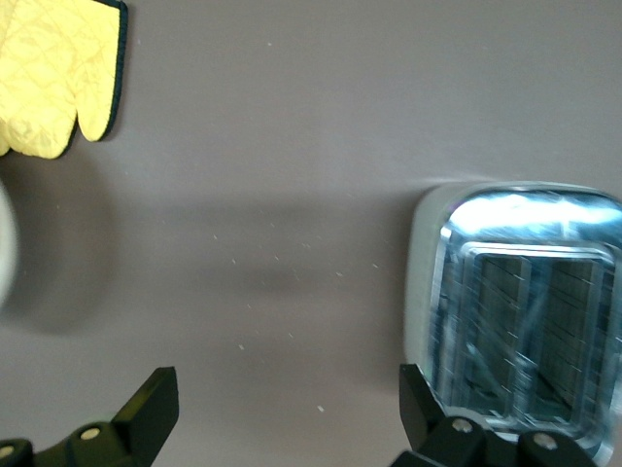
Q: In this photo, does the point at (x=353, y=287) lie less than 30 centimetres from the point the shot was taken from?
(A) No
(B) Yes
A: A
Q: What's the camera depth reading for the point at (x=488, y=450)?
(A) 10 centimetres
(B) 6 centimetres
A: A
Q: How far is the point at (x=150, y=90) from me, looking through this camera?
(A) 50 centimetres
(B) 12 centimetres
(C) 24 centimetres
(D) 6 centimetres
A: A
Q: camera to the point at (x=157, y=398) distance pls
(A) 7 centimetres
(B) 3 centimetres
(C) 13 centimetres
A: C
Q: How far off is the point at (x=353, y=319) from whoever took this picture?
(A) 50 centimetres
(B) 93 centimetres
(C) 14 centimetres
(D) 26 centimetres
A: A
Q: What distance is the point at (x=243, y=34) from the camera at?
(A) 23 centimetres
(B) 47 centimetres
(C) 5 centimetres
(D) 11 centimetres
A: B
